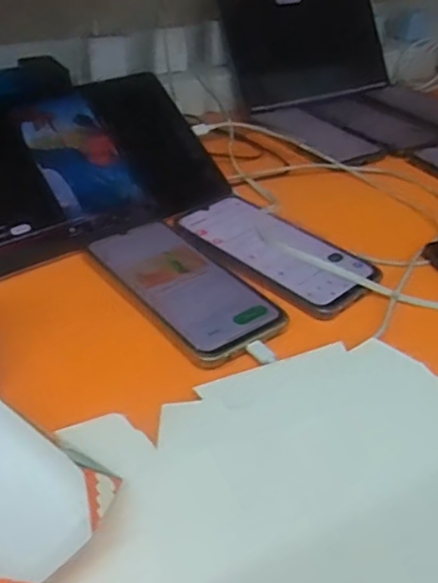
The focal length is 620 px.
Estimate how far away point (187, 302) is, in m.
0.469
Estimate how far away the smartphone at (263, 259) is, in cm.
51.4
